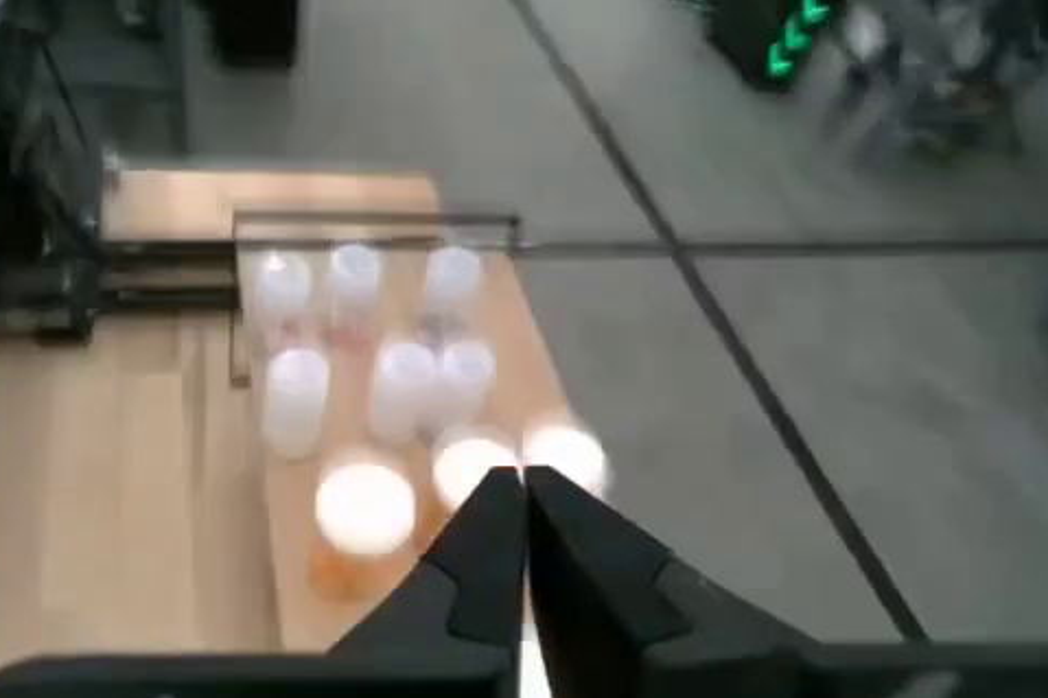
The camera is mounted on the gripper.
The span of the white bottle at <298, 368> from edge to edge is three centimetres.
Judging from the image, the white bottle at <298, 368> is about six centimetres long.
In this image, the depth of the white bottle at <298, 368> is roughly thirty-eight centimetres.
